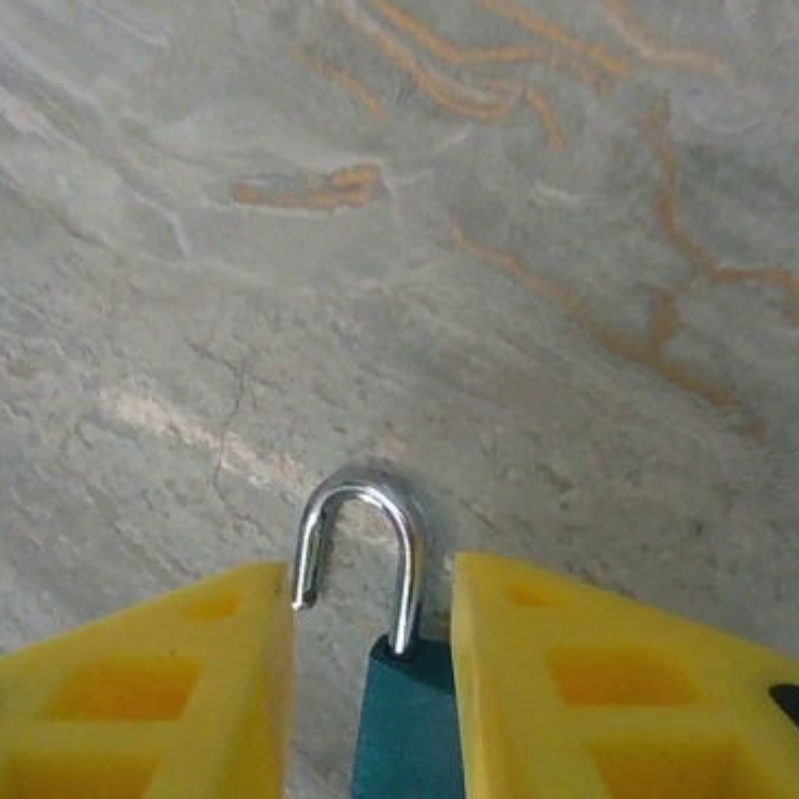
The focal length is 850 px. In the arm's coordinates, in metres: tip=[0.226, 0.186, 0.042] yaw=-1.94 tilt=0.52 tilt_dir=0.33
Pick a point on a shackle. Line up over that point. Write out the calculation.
Shackle: at (411, 563)
Spot straight below the gripper: (445, 513)
Error right in the picture ≈ -0.005 m
Error up in the picture ≈ -0.007 m
Picture right, in the arm's axes = (cos(yaw), sin(yaw)) = (cos(-1.94), sin(-1.94)) = (-0.361, -0.933)
Picture up, in the arm's axes = (-sin(yaw), cos(yaw)) = (0.933, -0.361)
Move = error right · picture right + error up · picture up = -0.005 · (-0.361, -0.933) + (-0.007) · (0.933, -0.361) = (-0.005, 0.007) m
Goal = tip + move = (0.226, 0.186) + (-0.005, 0.007) = (0.221, 0.193) m
Length of the move = √((-0.005)² + 0.007²) = 0.009 m
Lined up before the move (within 0.02 m)? 0.009 < 0.02, so yes
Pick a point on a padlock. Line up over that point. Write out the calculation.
Padlock: at (404, 724)
Spot straight below the gripper: (445, 513)
Error right in the picture ≈ -0.003 m
Error up in the picture ≈ -0.027 m
Picture right, in the arm's axes = (cos(yaw), sin(yaw)) = (cos(-1.94), sin(-1.94)) = (-0.361, -0.933)
Picture up, in the arm's axes = (-sin(yaw), cos(yaw)) = (0.933, -0.361)
Move = error right · picture right + error up · picture up = -0.003 · (-0.361, -0.933) + (-0.027) · (0.933, -0.361) = (-0.024, 0.013) m
Goal = tip + move = (0.226, 0.186) + (-0.024, 0.013) = (0.202, 0.199) m
Length of the move = √((-0.024)² + 0.013²) = 0.027 m
Lined up before the move (within 0.02 m)? 0.027 ≥ 0.02, so no
